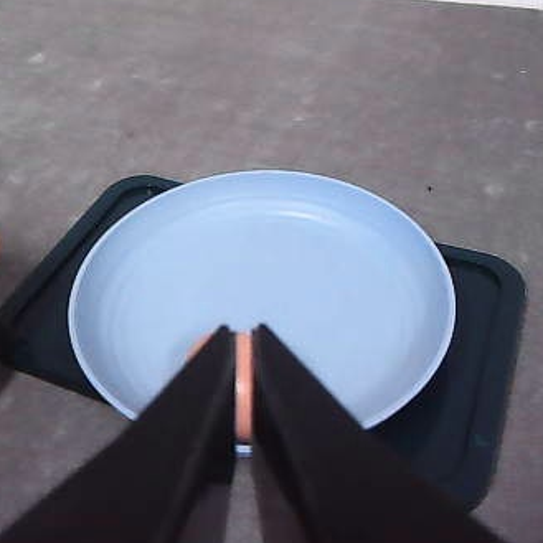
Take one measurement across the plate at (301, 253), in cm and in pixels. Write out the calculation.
True size: about 19.8 cm
Opposite edges: (73, 288), (454, 304)
Apparent size = sqrt((454 - 73)^2 + (304 - 288)^2) = 381 px
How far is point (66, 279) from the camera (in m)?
0.45
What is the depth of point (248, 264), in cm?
43.6
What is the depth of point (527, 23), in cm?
67.6
